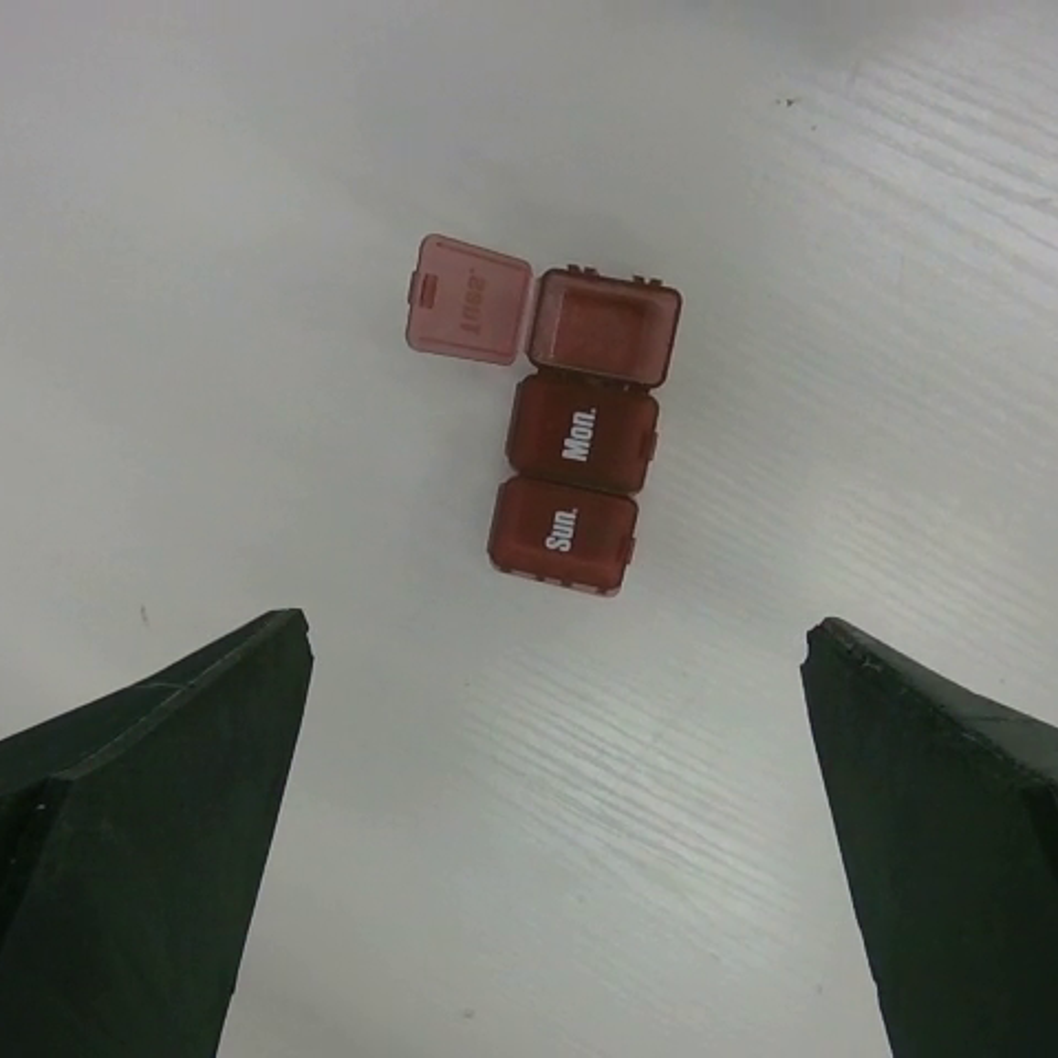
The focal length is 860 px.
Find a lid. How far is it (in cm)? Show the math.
Position in the image: (472, 292)
Endpoints: (458, 357), (479, 247)
Size in pixels = sqrt((479 - 458)^2 + (357 - 247)^2) = 112 px
Real size: about 2.8 cm
Depth = focal length * real size / size in pixels = 860 * 2.8 / 112 = 21.5 cm
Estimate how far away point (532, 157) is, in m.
0.247
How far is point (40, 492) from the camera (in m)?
0.294
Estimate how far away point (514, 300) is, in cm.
22.7
